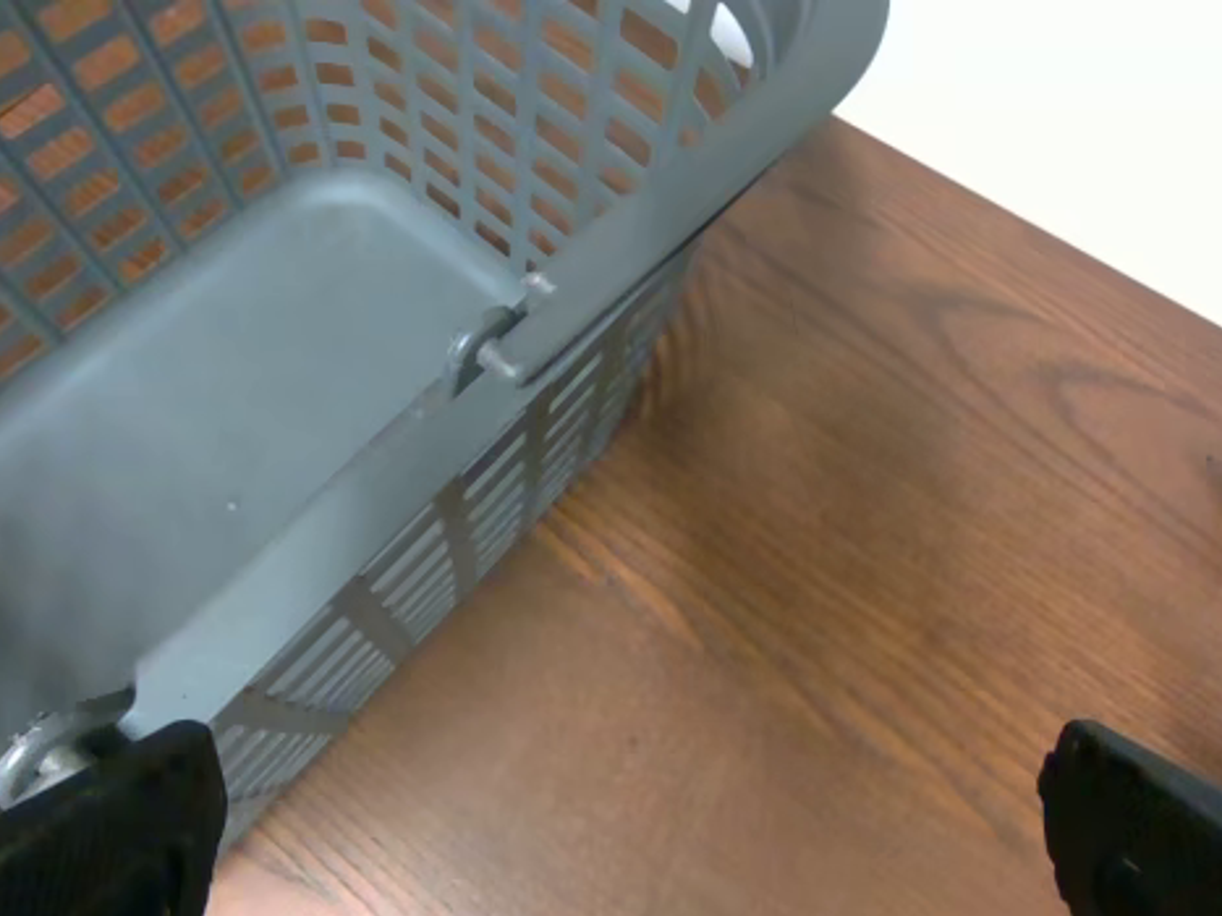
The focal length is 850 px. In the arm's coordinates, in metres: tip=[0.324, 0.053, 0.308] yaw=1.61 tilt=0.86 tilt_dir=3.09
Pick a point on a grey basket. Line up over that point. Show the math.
Grey basket: pixel (291, 226)
Spot straight below the gripper: (543, 818)
Offset right in the image ~ -0.154 m
Offset up in the image ~ 0.296 m
Image right, in the arm's axes = (cos(yaw), sin(yaw)) = (cos(1.61), sin(1.61)) = (-0.039, 0.999)
Image up, in the arm's axes = (-sin(yaw), cos(yaw)) = (-0.999, -0.039)
Move = offset right * image right + offset up * image up = -0.154 * (-0.039, 0.999) + 0.296 * (-0.999, -0.039) = (-0.290, -0.165) m
Target = tip + move = (0.324, 0.053) + (-0.290, -0.165) = (0.034, -0.112) m
Length of the move = sqrt((-0.290)**2 + (-0.165)**2) = 0.334 m
Lined up before the move (within 0.02 m)? 0.334 >= 0.02, so no
